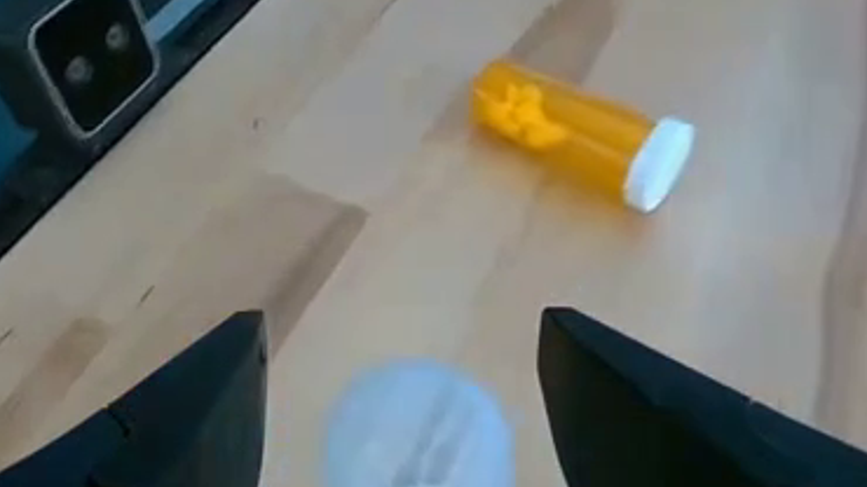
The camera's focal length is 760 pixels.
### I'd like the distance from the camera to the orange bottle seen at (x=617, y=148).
Looks like 21.5 cm.

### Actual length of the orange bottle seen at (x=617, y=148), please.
6.5 cm, roughly.

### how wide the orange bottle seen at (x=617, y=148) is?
Looks like 2.4 cm.

